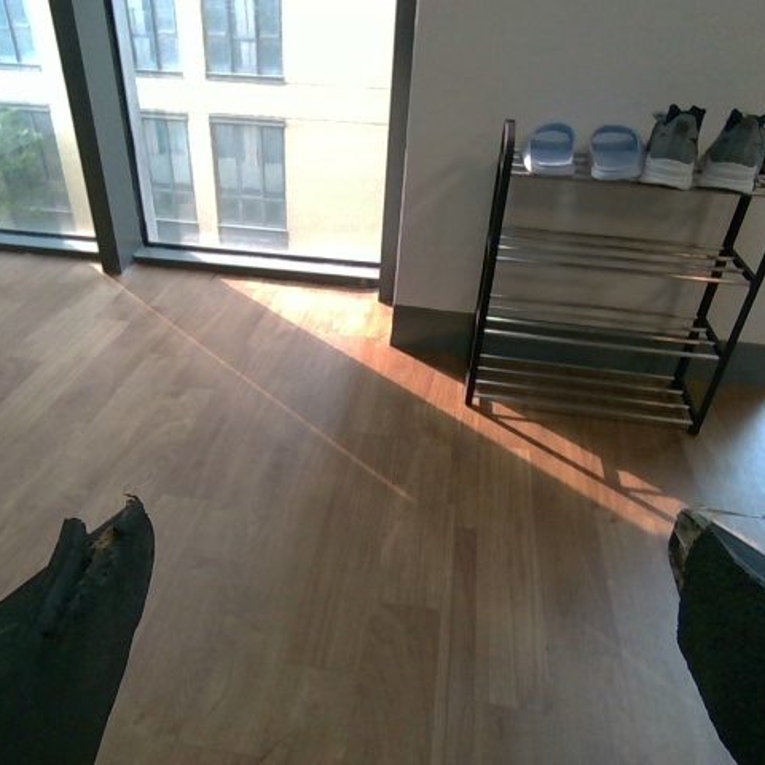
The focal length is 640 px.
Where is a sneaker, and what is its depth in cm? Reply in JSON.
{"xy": [673, 144], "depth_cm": 100.7}
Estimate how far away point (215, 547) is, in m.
1.013
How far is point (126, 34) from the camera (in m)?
1.578
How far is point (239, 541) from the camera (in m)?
1.024
